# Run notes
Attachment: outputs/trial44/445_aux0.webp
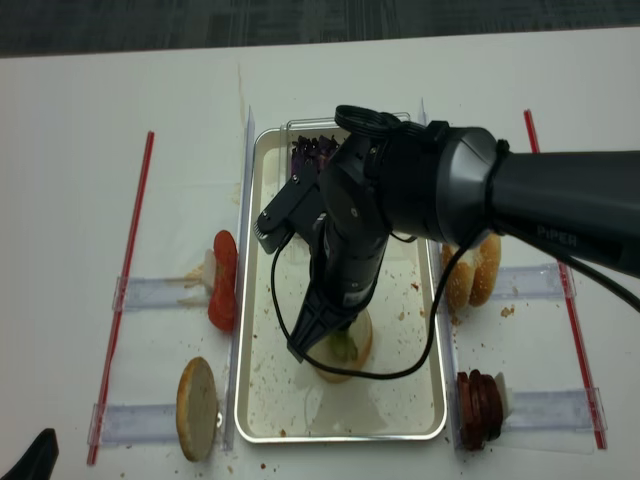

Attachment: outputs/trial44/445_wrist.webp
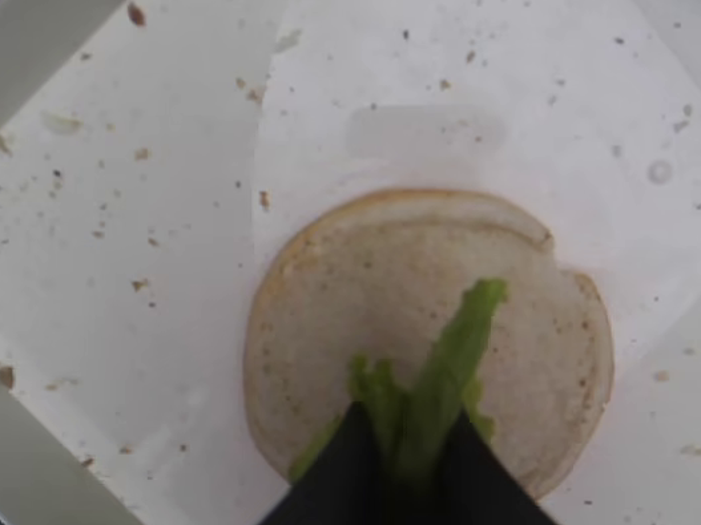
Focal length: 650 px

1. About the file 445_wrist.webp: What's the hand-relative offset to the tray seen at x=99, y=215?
3.2 inches left, then 1.0 inches up, then 2.6 inches forward
